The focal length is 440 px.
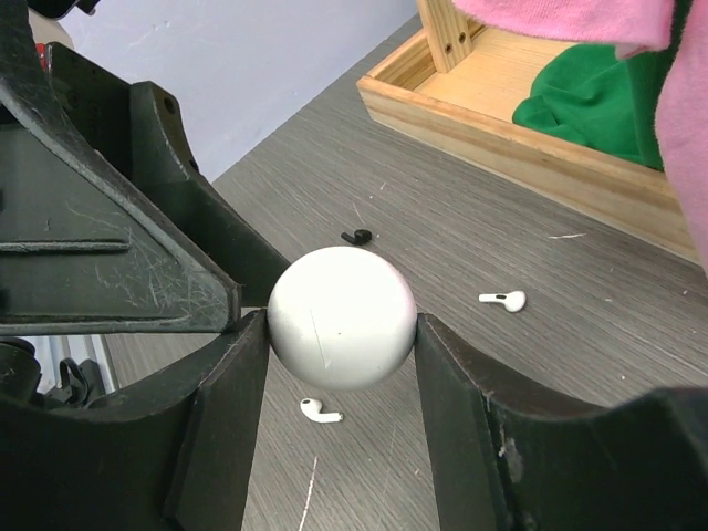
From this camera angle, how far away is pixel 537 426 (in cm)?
5.2

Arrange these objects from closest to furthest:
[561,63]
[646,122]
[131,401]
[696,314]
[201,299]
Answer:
[131,401] → [201,299] → [646,122] → [696,314] → [561,63]

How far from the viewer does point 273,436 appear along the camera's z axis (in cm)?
32.8

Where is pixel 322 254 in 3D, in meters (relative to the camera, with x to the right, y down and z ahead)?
(-0.008, -0.005, 0.138)

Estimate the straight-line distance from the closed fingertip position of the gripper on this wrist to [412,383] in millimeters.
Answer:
177

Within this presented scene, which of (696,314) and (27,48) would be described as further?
(696,314)

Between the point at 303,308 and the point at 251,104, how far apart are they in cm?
57.8

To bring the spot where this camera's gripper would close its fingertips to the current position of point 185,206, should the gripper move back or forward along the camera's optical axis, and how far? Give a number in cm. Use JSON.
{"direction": "forward", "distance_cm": 2.8}

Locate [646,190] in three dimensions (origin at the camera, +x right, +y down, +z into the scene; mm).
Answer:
(185, -49, 266)

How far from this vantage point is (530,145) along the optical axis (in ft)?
1.067

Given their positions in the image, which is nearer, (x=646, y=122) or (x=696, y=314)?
(x=646, y=122)

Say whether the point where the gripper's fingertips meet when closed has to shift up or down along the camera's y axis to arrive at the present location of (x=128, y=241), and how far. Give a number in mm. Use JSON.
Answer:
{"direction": "up", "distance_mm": 26}

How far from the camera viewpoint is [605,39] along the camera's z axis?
118 millimetres

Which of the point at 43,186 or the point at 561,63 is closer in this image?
the point at 43,186

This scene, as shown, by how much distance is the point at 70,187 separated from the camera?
119 millimetres

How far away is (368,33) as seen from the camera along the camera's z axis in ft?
2.233

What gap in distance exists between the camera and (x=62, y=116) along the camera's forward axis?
0.403 feet

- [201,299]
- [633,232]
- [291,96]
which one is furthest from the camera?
[291,96]

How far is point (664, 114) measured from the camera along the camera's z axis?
6.07 inches

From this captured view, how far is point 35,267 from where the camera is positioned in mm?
121

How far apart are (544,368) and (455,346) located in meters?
0.200

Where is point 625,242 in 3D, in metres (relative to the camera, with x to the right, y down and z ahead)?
(0.196, -0.020, 0.304)

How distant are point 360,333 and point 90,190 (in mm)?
86

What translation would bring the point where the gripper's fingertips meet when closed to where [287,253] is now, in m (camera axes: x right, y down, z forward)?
(-0.060, -0.035, 0.295)

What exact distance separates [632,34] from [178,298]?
5.69 inches

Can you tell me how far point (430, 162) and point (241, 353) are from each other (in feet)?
1.203

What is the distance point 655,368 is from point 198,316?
26.2 centimetres
